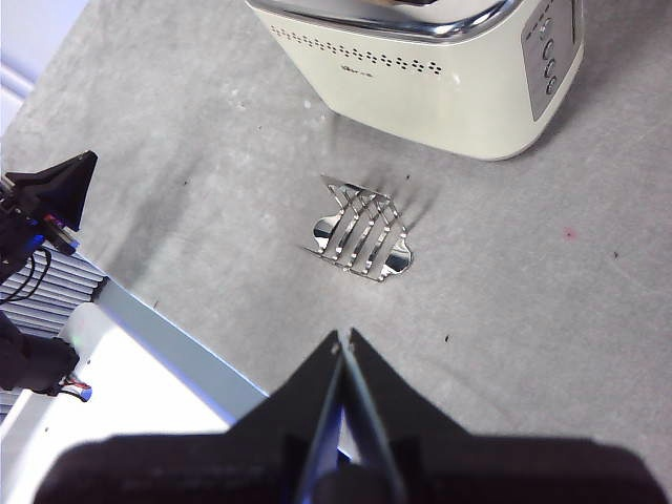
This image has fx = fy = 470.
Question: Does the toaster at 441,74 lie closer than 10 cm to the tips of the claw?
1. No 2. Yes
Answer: 1. No

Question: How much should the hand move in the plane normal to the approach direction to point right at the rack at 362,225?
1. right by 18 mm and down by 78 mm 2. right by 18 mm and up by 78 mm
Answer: 1. right by 18 mm and down by 78 mm

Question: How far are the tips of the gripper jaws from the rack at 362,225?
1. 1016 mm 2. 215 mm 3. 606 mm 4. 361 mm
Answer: 4. 361 mm

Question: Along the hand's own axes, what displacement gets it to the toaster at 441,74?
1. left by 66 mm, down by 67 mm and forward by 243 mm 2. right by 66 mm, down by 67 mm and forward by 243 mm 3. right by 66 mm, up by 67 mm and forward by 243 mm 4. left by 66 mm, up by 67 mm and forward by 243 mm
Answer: 3. right by 66 mm, up by 67 mm and forward by 243 mm

